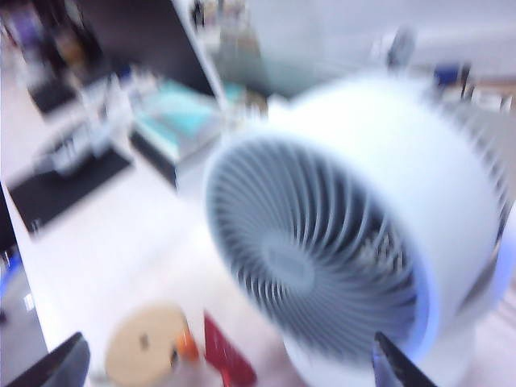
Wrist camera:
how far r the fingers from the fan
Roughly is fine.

around 121 mm

